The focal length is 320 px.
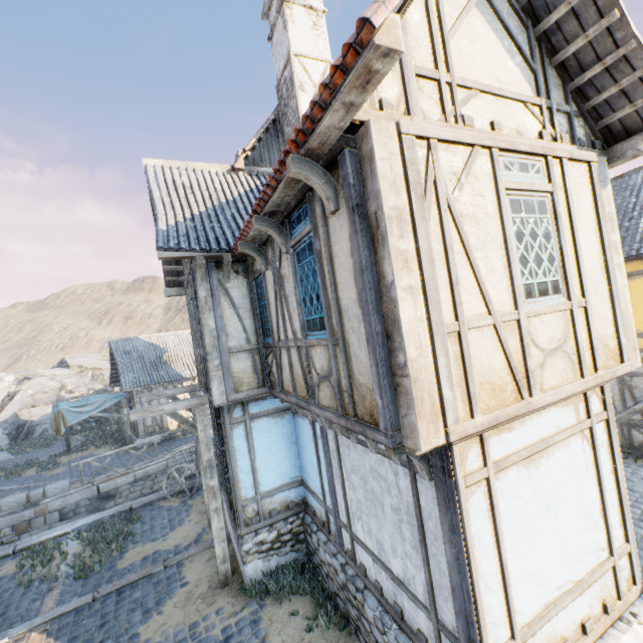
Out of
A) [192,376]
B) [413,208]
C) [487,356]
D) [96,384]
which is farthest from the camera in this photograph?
[96,384]

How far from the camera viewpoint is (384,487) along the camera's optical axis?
4.39m

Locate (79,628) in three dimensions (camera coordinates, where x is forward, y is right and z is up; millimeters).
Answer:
(6430, -4832, -6138)

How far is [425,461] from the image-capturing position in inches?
136

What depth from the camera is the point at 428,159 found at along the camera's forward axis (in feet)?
10.2

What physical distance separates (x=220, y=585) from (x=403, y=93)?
9219 millimetres

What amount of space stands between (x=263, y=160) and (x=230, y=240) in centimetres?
439

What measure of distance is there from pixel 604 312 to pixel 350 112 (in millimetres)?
4172

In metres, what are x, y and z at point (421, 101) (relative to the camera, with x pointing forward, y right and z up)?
(3.31, 1.03, 2.26)

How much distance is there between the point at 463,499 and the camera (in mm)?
3193

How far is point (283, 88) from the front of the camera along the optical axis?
915 centimetres

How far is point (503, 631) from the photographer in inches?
131

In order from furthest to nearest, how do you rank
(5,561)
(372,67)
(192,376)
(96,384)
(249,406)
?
(96,384), (192,376), (5,561), (249,406), (372,67)

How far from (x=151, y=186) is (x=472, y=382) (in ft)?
25.5

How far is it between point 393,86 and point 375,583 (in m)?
6.52

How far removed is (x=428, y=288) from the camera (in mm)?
2963

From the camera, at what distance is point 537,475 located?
12.2ft

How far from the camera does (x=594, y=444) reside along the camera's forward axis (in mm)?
4199

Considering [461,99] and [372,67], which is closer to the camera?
[372,67]

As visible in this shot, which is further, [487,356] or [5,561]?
[5,561]

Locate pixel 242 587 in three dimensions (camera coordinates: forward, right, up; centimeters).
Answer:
(664, -163, -549)

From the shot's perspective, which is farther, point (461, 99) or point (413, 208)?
point (461, 99)

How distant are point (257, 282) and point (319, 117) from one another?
4204 millimetres
